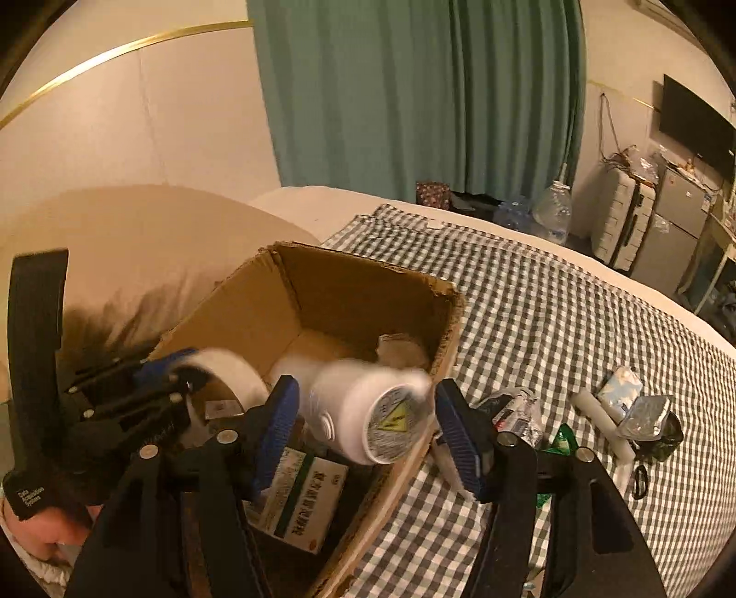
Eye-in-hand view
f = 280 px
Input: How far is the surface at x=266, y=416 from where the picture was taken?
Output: 3.3 inches.
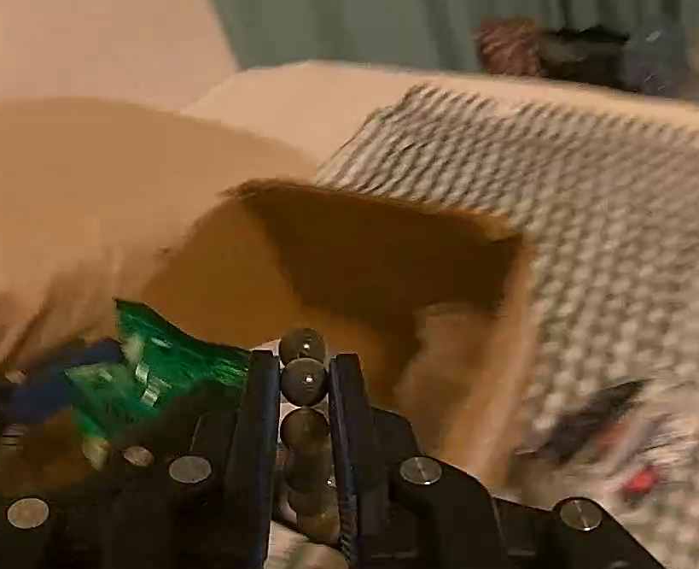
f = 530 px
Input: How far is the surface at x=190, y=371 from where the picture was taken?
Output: 7.0 inches.
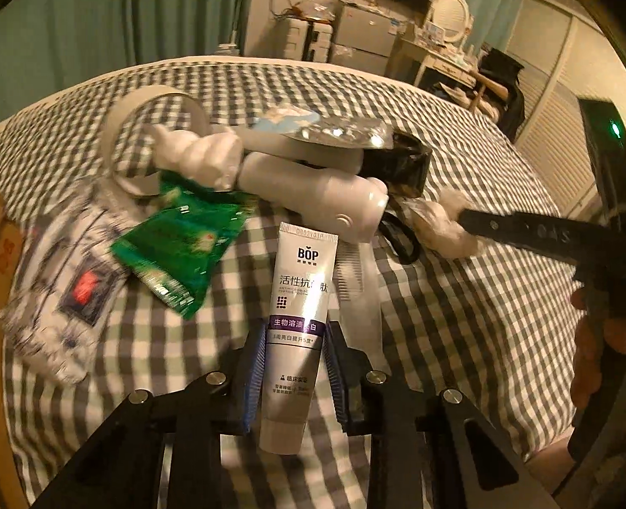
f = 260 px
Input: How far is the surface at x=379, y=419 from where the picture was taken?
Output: 2.4 inches.
